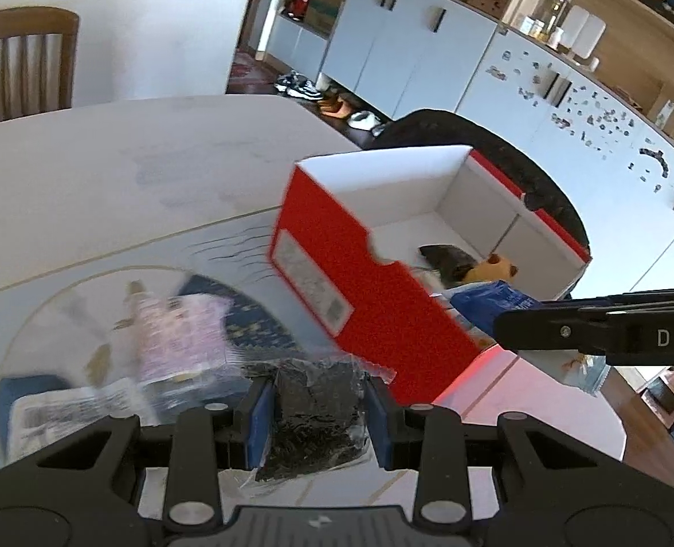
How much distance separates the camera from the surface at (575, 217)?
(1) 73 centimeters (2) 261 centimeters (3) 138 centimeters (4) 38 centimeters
(1) 73 centimeters
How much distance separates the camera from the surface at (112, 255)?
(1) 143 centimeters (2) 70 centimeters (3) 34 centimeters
(3) 34 centimeters
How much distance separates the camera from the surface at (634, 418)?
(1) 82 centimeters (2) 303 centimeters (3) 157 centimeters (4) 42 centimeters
(3) 157 centimeters
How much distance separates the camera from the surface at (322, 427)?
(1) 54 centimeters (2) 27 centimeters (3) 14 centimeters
(3) 14 centimeters
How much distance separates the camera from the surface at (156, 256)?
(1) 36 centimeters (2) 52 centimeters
(1) 36 centimeters
